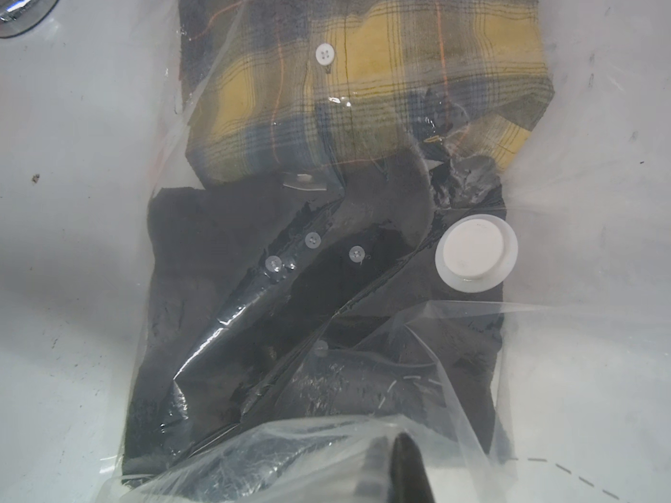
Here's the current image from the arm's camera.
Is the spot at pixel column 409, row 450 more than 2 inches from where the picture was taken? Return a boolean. True
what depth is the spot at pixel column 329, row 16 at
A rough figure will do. 9 inches.
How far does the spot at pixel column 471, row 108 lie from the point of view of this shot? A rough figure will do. 9 inches.
